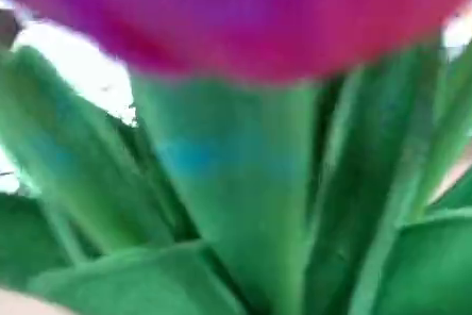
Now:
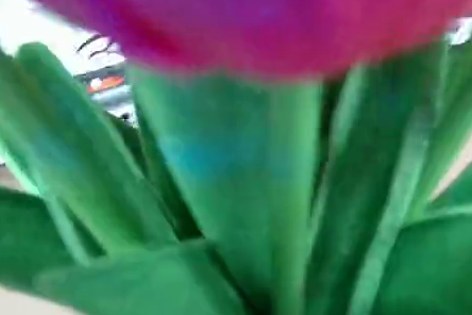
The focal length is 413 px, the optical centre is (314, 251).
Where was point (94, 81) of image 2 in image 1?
hidden
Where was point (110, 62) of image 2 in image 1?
hidden
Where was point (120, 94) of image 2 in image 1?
hidden
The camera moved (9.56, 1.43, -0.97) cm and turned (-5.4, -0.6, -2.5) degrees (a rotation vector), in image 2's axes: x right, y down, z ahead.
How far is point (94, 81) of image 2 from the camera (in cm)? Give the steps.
Match in image 1: hidden, so can't triangulate
Estimated depth: about 68.6 cm
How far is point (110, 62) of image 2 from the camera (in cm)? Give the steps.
Match in image 1: hidden, so can't triangulate
Estimated depth: about 69.1 cm
